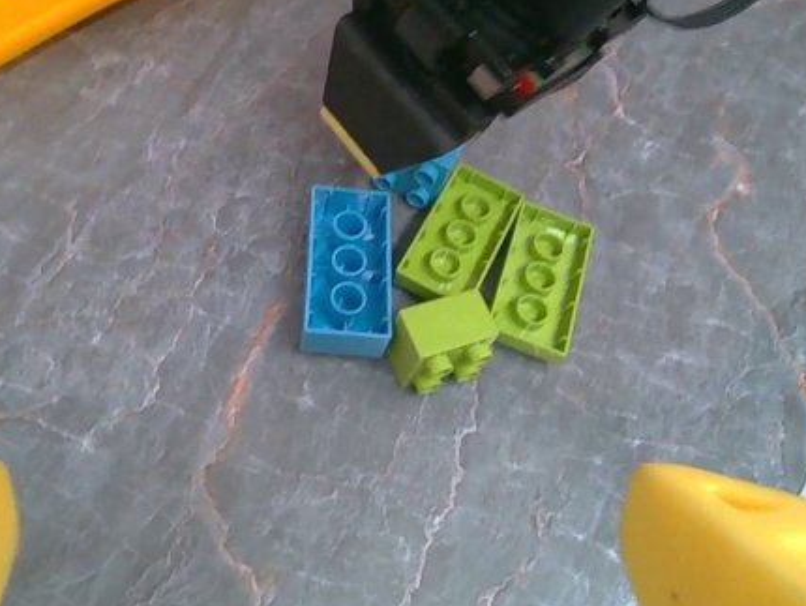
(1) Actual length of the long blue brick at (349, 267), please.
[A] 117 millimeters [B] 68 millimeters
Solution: [B] 68 millimeters
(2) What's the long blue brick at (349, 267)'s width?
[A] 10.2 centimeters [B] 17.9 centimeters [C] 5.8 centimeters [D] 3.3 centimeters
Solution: [D] 3.3 centimeters
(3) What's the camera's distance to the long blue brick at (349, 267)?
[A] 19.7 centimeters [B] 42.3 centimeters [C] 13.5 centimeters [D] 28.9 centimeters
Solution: [D] 28.9 centimeters
